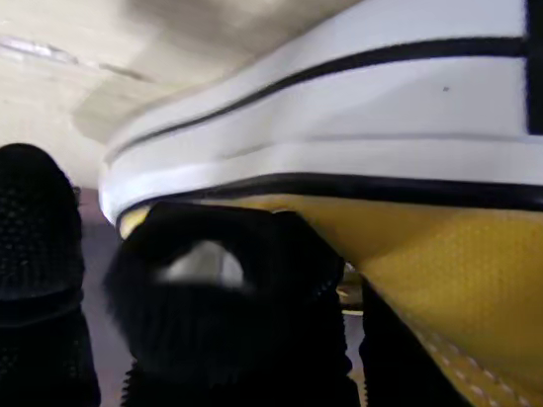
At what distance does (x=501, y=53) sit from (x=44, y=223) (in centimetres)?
7.9

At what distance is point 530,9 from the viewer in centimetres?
7.7

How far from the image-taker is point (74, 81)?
0.475ft

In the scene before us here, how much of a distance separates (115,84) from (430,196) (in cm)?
9.3

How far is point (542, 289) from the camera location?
82mm

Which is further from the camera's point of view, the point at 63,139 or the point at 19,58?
the point at 63,139

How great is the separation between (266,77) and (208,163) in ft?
0.072

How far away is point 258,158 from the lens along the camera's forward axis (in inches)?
3.99

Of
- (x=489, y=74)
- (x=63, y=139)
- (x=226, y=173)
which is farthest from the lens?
(x=63, y=139)

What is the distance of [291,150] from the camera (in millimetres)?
96

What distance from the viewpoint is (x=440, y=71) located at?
8.2 centimetres

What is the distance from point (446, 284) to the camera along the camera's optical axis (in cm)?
8.7

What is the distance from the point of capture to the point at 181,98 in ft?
0.458

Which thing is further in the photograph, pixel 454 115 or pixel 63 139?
pixel 63 139

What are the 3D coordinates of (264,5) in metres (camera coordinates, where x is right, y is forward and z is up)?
(-0.001, 0.090, 0.034)

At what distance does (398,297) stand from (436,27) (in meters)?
0.043

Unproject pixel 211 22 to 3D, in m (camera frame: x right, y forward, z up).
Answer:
(-0.011, 0.098, 0.034)
